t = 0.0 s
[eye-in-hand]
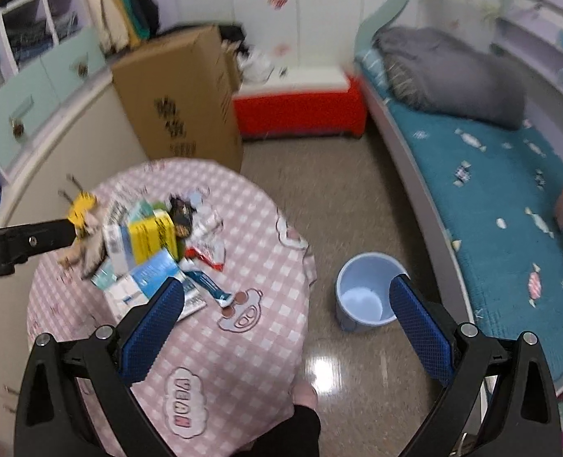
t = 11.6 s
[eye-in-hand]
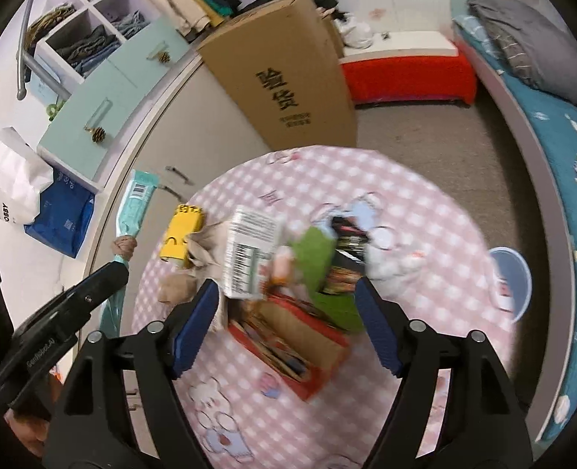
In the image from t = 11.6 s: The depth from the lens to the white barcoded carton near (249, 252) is 188 millimeters.
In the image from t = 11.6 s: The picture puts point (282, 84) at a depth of 778 millimeters.
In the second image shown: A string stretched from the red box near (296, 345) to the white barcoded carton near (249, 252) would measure 94 millimeters.
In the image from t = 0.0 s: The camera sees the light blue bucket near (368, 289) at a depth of 985 millimeters.
